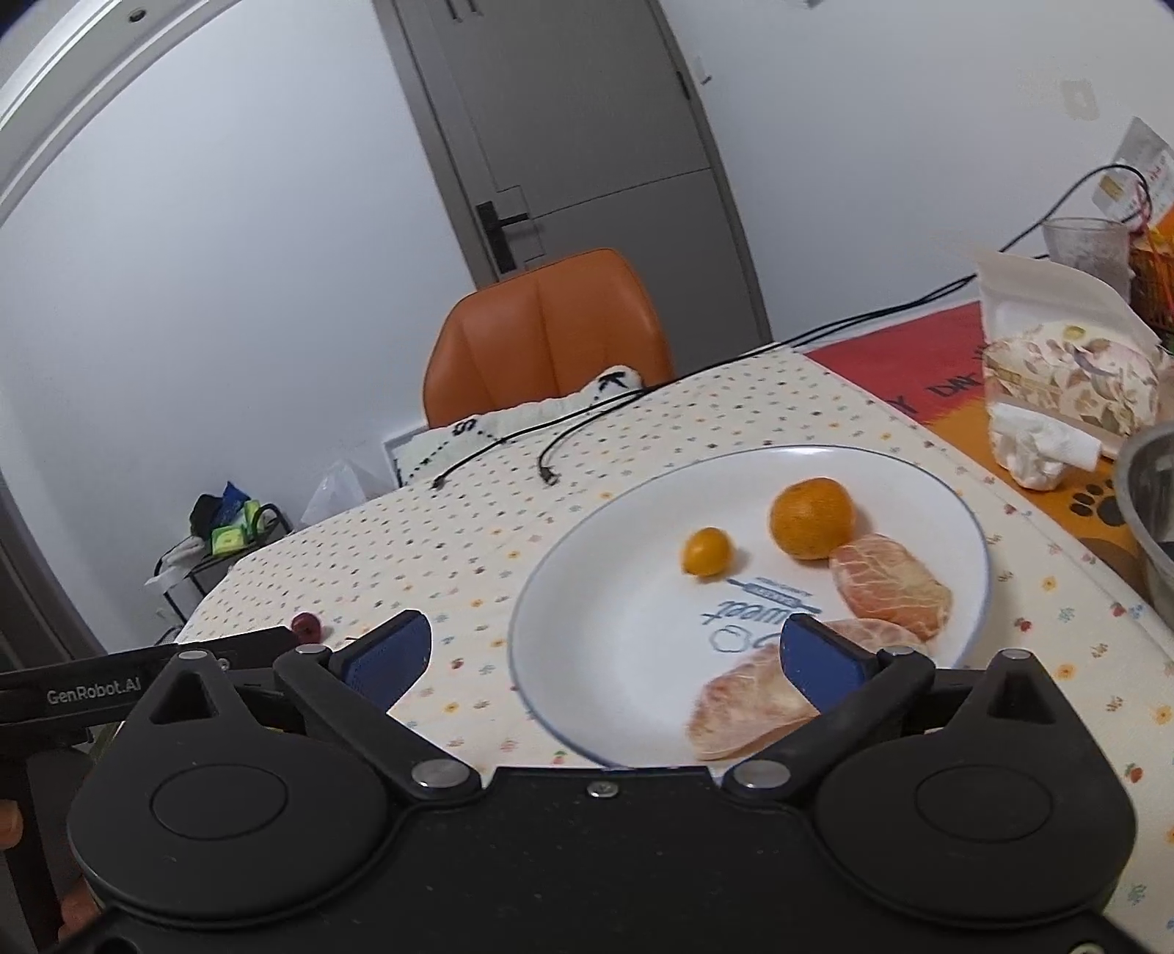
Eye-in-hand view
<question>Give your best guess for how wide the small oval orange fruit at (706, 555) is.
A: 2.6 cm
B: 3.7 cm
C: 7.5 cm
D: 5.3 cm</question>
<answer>A</answer>
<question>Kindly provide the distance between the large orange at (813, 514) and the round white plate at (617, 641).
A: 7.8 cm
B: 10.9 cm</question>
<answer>B</answer>
